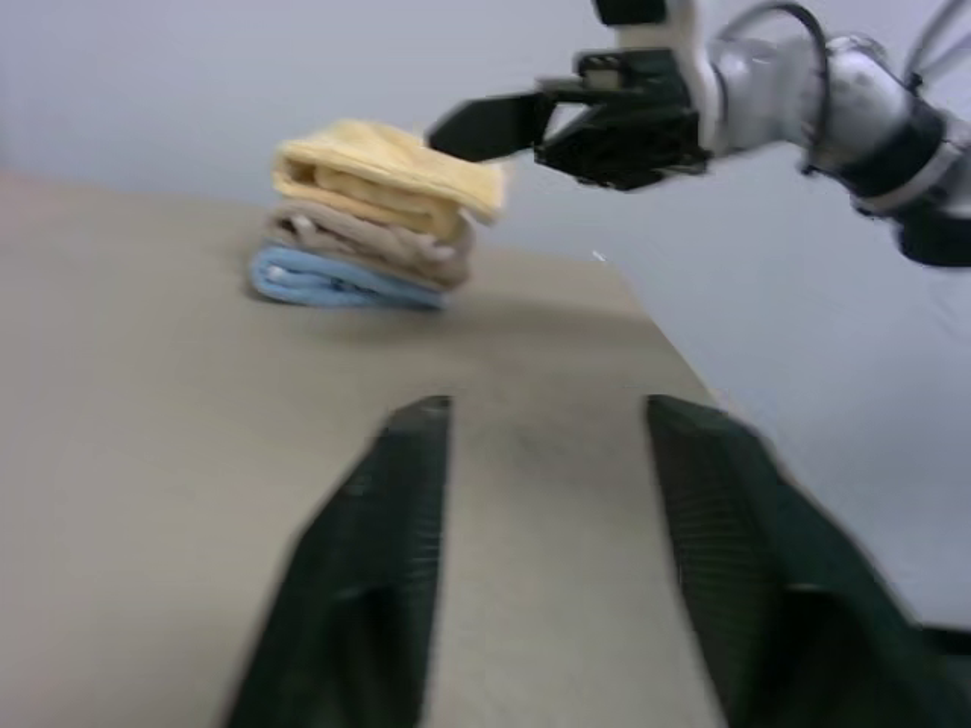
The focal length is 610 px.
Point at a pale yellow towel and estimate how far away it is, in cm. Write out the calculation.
Position in the image: (380, 166)
Opposite edges: (281, 145), (501, 205)
Size in the image = sqrt((501 - 281)^2 + (205 - 145)^2) = 228 px
Physical size ≈ 16.8 cm
Depth = focal length * physical size / size in the image = 610 * 16.8 / 228 = 44.9 cm
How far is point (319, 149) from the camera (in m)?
0.439
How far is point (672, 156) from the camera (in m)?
0.328
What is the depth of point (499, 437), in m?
0.334
